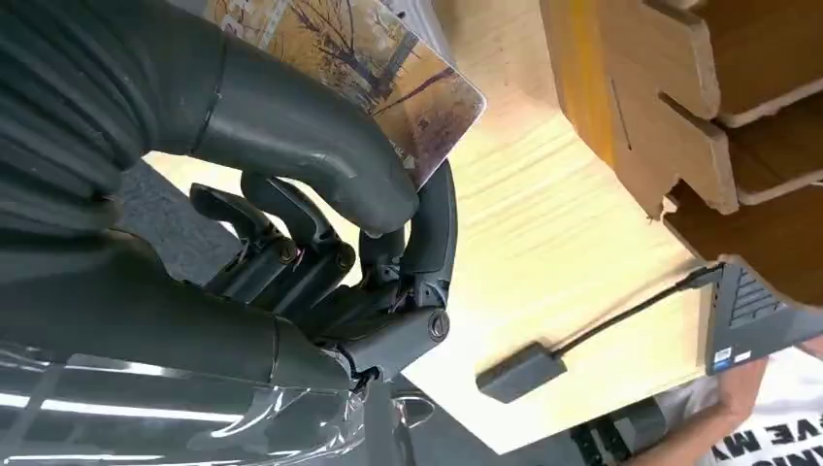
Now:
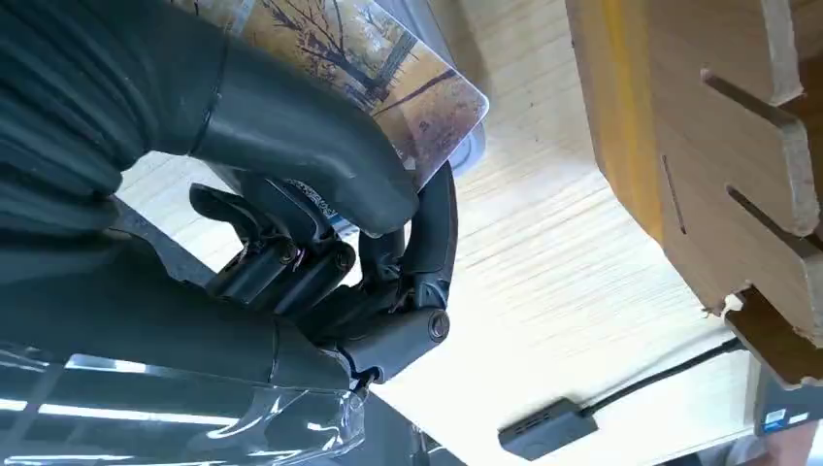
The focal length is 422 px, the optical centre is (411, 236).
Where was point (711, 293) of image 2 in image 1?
[652, 200]
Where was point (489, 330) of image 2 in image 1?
[467, 273]
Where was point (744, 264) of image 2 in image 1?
[673, 160]
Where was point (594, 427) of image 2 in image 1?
[563, 369]
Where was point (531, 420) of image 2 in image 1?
[506, 365]
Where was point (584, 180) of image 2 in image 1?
[551, 122]
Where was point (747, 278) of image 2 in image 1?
[676, 172]
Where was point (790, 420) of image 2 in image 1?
[736, 359]
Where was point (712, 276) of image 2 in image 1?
[652, 183]
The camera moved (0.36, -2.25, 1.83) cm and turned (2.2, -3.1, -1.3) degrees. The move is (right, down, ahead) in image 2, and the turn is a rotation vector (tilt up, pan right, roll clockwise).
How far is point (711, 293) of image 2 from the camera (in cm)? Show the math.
Match in image 1: (652, 200)
Lens distortion: small
Corrected for the turn = (652, 200) rotated by (-2.2, 3.1, 1.3) degrees = (683, 221)
Disparity in y = 221 - 293 = -72 px
Pixels from centre = 221 - 236 = -15 px
Depth = (focal length * move down - pixels from centre * move ahead) / disparity = (422 * (-2.25) - (-15) * 1.83) / (-72) = (-949.5 - (-27.45)) / (-72) = -922.05 / (-72) = 12.8 cm
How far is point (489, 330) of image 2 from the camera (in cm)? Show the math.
Match in image 1: (467, 273)
Lens distortion: small
Corrected for the turn = (467, 273) rotated by (-2.2, 3.1, 1.3) degrees = (490, 291)
Disparity in y = 291 - 330 = -39 px
Pixels from centre = 291 - 236 = 55 px
Depth = (focal length * move down - pixels from centre * move ahead) / disparity = (422 * (-2.25) - 55 * 1.83) / (-39) = (-949.5 - 100.65) / (-39) = -1050.15 / (-39) = 26.9 cm
